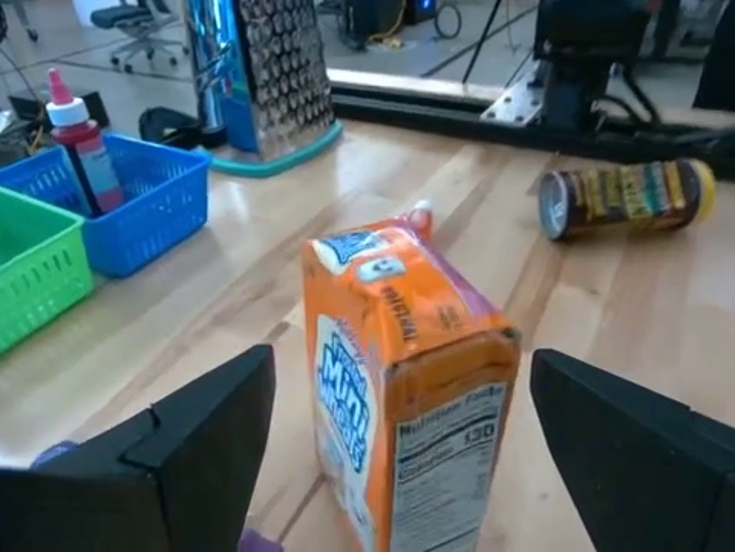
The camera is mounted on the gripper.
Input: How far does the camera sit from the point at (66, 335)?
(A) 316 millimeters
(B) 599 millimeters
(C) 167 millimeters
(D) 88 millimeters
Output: (A) 316 millimeters
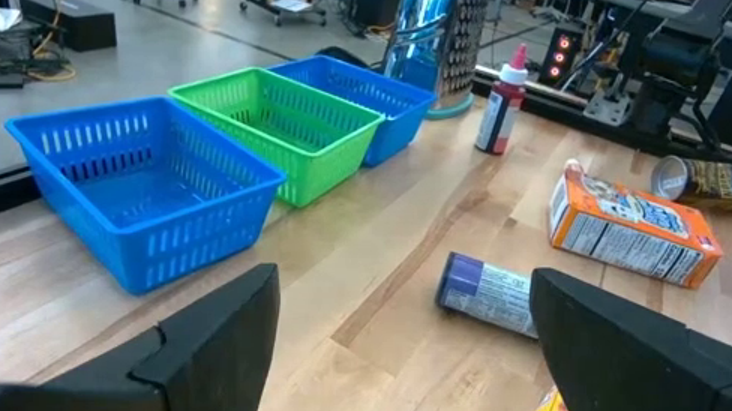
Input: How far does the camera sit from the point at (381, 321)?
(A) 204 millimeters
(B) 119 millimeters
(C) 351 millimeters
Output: (C) 351 millimeters
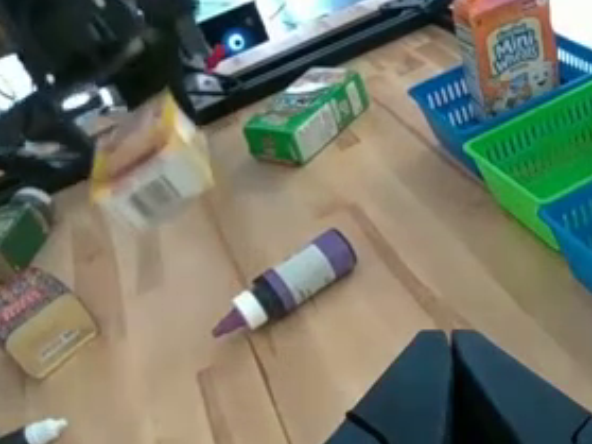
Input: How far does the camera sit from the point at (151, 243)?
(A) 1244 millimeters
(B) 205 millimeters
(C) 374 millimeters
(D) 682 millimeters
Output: (D) 682 millimeters
